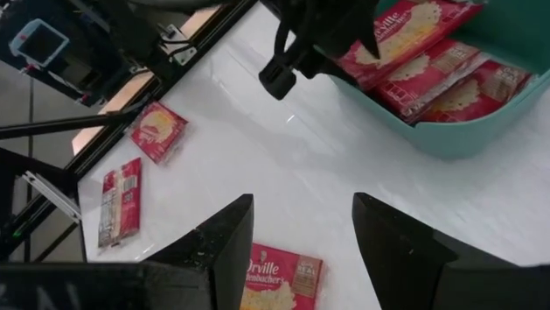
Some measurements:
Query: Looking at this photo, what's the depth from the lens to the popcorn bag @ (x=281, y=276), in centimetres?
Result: ~35.2 centimetres
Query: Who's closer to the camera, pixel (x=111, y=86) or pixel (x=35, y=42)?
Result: Pixel (x=35, y=42)
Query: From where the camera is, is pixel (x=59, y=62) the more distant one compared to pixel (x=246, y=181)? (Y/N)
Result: Y
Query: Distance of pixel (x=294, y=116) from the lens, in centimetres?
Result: ~46.8 centimetres
